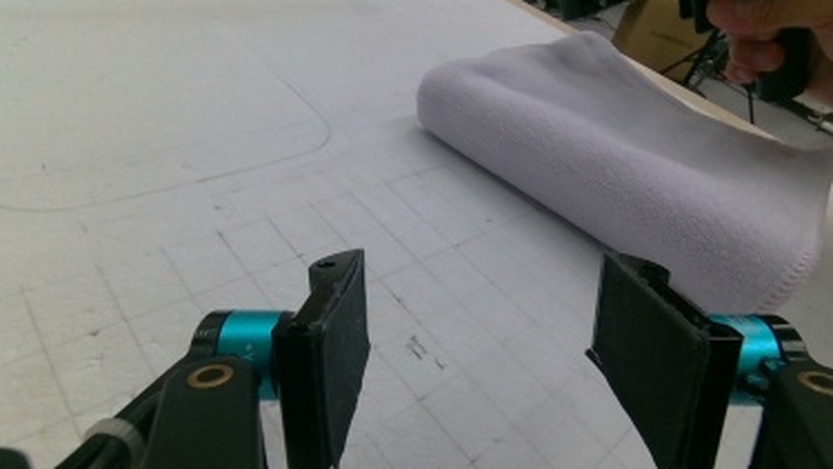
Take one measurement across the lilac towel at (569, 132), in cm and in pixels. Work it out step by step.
True size: about 18.3 cm
Edges: (437, 67), (815, 254)
Size in the image = sqrt((815 - 437)^2 + (254 - 67)^2) = 422 px
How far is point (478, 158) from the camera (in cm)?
25.0
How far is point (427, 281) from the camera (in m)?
0.187
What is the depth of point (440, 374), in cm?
15.8
